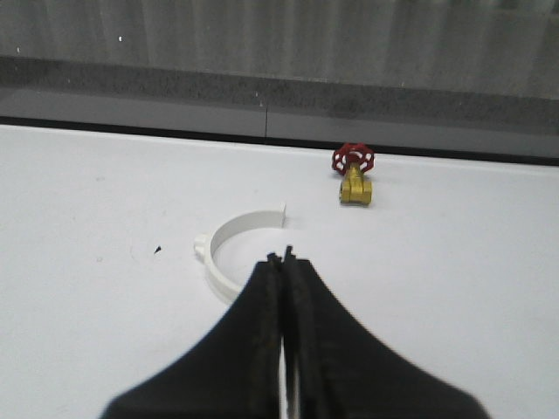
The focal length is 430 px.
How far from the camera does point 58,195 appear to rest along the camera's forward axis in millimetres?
480

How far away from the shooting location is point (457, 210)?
49.5 cm

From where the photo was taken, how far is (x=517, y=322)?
361mm

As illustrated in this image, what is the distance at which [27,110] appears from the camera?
23.85 inches

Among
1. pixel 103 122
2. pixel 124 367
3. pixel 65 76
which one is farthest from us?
pixel 103 122

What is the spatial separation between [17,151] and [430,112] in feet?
1.758

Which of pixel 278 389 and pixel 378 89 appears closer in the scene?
pixel 278 389

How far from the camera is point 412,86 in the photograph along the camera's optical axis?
0.548 m

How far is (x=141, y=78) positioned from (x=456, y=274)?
17.53 inches

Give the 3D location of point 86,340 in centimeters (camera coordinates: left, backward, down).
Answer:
(14.5, -32.4, 11.3)

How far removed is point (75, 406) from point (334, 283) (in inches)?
8.63

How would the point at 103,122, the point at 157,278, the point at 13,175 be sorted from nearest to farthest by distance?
1. the point at 157,278
2. the point at 13,175
3. the point at 103,122

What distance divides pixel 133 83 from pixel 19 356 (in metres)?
0.368

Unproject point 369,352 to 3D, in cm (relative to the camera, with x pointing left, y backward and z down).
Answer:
(-1.5, -7.4, 2.8)

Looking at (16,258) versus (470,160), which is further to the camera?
(470,160)

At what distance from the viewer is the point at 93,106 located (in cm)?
59.5

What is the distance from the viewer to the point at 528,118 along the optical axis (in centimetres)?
55.9

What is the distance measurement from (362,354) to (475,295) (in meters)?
0.356

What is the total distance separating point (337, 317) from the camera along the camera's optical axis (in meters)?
0.088

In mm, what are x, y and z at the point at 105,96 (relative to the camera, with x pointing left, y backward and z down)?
(237, -585, -127)

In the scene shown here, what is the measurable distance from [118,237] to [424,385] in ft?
1.326

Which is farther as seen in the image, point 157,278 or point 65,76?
point 65,76

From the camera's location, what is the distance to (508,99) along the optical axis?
54.7 centimetres
